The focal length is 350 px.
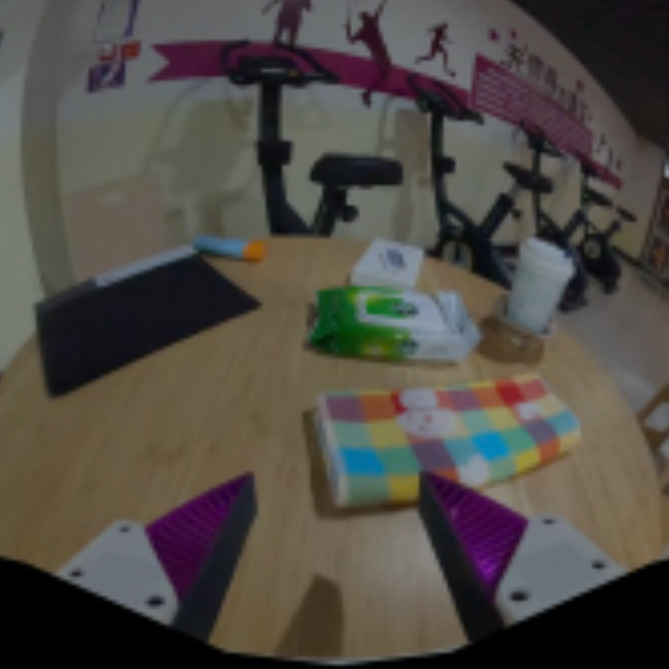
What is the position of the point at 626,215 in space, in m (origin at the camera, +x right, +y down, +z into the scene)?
(3.449, -1.451, 2.870)

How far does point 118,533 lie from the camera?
0.260ft

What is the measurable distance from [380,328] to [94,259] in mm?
1148

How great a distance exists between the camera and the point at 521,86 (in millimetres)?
2254

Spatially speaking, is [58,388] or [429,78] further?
[429,78]

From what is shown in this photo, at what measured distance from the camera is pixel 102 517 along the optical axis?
214 mm

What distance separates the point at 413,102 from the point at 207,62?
1370 millimetres

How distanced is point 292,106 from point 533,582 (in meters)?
2.135

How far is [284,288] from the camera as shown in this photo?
553 mm

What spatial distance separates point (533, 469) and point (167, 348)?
44.3 cm

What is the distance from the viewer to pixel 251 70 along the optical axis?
110.7 cm

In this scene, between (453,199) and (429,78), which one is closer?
(429,78)

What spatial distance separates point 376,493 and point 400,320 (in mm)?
231

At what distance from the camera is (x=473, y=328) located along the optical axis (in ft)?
1.408

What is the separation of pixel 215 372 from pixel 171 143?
5.488ft

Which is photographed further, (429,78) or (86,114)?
(429,78)

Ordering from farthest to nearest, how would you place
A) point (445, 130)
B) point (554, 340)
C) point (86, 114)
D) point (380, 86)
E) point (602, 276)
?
1. point (602, 276)
2. point (445, 130)
3. point (380, 86)
4. point (86, 114)
5. point (554, 340)

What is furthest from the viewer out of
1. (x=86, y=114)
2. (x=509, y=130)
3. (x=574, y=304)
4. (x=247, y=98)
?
(x=574, y=304)

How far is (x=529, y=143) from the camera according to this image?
238.0cm

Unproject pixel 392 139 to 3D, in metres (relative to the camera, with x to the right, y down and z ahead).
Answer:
(0.386, -1.313, 2.084)

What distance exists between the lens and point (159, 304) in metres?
0.465

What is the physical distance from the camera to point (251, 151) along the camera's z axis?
172.9 cm

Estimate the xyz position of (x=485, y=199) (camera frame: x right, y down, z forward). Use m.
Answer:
(1.325, -1.201, 2.751)
